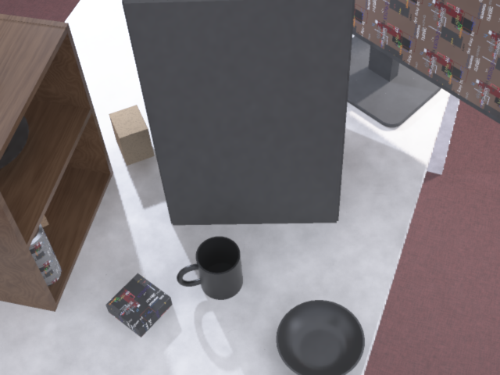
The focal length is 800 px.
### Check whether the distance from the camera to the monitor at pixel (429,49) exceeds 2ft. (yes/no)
Yes.

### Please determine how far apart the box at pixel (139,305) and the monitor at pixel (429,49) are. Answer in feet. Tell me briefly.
approx 2.2ft

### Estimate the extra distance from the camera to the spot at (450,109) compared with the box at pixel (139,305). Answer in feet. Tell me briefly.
Depth difference is 2.4ft.

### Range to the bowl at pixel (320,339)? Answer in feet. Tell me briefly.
Somewhere near 4.2ft.

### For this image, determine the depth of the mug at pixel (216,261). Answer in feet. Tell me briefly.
I'd estimate 4.5ft.

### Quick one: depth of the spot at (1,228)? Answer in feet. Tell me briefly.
3.7ft.

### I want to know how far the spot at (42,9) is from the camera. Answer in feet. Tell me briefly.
The spot at (42,9) sits about 8.9ft away.

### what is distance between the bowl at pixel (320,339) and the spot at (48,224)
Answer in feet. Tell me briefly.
Roughly 1.7ft in a straight line.

